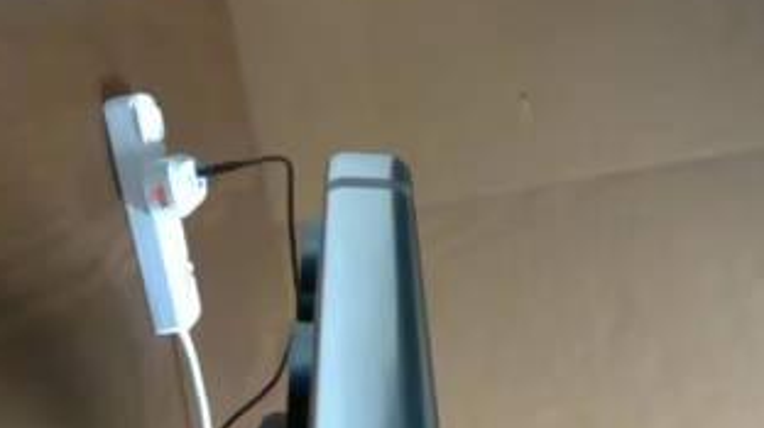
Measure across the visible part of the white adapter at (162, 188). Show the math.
True size ≈ 20.4 cm
Endpoints: (140, 94), (195, 320)
Size in pixels = √((195 − 140)² + (320 − 94)²) = 233 px
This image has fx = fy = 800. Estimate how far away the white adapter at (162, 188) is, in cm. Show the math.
Depth = focal length × true size / size in pixels = 800 × 20.4 / 233 = 70.0 cm
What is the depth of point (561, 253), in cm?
102.7
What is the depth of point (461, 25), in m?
1.02
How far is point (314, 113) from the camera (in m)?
1.07
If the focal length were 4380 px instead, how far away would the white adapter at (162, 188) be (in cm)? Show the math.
Depth = focal length × true size / size in pixels = 4380 × 20.4 / 233 = 383.5 cm
